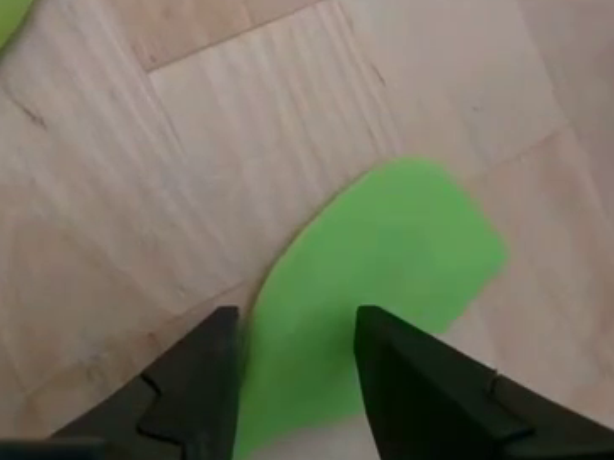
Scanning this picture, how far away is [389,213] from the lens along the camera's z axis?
0.125 meters

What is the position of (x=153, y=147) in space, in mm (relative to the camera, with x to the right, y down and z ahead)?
(-32, -17, 112)

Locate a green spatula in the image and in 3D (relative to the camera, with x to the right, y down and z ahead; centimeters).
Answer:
[378, 273], at (1.5, 0.9, 12.3)

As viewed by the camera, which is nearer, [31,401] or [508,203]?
[31,401]

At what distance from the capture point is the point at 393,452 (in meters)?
0.088

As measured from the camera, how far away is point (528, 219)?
0.149 meters

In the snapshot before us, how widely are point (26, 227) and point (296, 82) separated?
67 mm

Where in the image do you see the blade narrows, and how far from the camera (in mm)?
[295, 357], 115 mm

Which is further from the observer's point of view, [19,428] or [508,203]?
[508,203]

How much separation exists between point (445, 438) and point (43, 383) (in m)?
0.074

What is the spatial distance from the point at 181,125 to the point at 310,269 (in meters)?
0.041

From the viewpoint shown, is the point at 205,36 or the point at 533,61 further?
the point at 533,61

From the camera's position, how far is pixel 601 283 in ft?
0.513

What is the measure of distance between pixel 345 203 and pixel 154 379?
0.064 m

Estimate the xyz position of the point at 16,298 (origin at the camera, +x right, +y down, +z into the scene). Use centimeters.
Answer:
(-5.6, 1.3, 9.9)

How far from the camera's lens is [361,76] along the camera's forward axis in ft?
0.436

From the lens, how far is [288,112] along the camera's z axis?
0.409 feet

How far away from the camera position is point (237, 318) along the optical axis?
3.87 inches

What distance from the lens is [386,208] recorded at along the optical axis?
12.5cm
